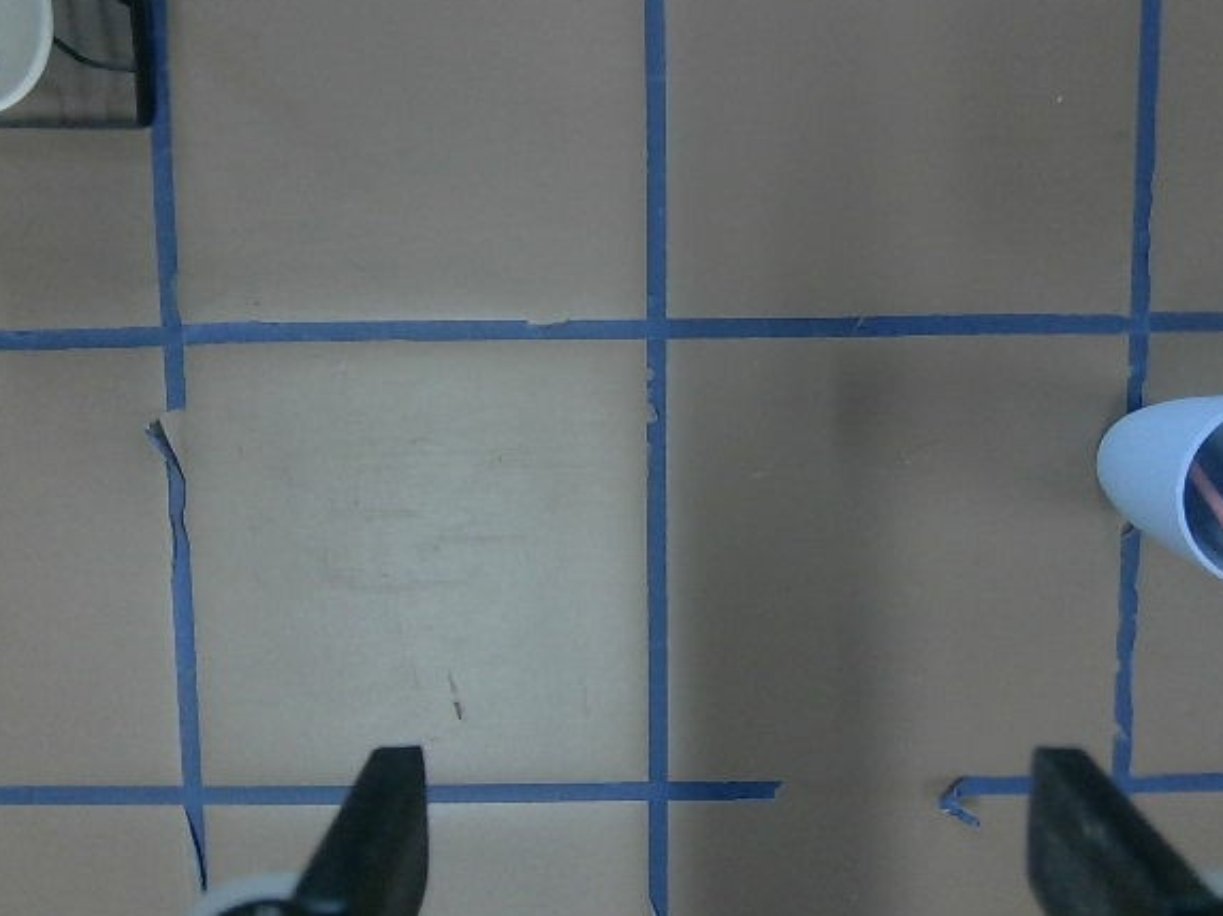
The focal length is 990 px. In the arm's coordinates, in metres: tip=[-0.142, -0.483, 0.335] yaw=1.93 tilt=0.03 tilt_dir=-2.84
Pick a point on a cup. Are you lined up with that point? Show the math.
Cup: at (1162, 475)
Spot straight below the gripper: (668, 475)
Offset right in the picture: about 0.209 m
Offset up in the picture: about 0.010 m
Picture right, in the arm's axes = (cos(yaw), sin(yaw)) = (cos(1.93), sin(1.93)) = (-0.352, 0.936)
Picture up, in the arm's axes = (-sin(yaw), cos(yaw)) = (-0.936, -0.352)
Move = offset right * picture right + offset up * picture up = 0.209 * (-0.352, 0.936) + 0.010 * (-0.936, -0.352) = (-0.083, 0.192) m
New position = tip + move = (-0.142, -0.483) + (-0.083, 0.192) = (-0.225, -0.291) m
Distance to move = sqrt((-0.083)^2 + 0.192^2) = 0.209 m
Lined up (within 0.02 m)? 0.209 >= 0.02, so no
